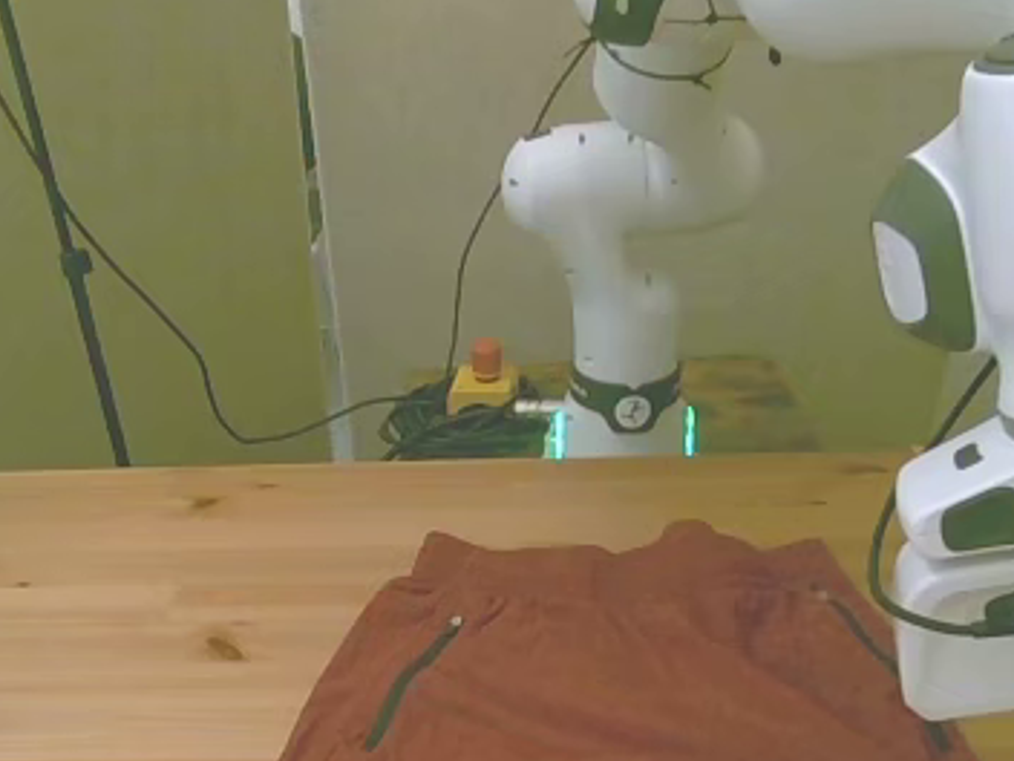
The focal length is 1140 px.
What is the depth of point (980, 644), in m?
0.462
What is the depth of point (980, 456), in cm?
44.9
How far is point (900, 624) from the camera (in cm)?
46.4
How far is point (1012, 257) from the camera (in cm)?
39.8
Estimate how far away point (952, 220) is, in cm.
43.6
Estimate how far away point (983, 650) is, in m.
0.462
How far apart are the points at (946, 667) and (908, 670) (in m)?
0.015
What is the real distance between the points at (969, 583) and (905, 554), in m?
0.028
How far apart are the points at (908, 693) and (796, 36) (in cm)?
36.1
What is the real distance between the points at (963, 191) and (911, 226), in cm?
2.9
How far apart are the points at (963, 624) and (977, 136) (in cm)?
18.7
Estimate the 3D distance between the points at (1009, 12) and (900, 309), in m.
0.198
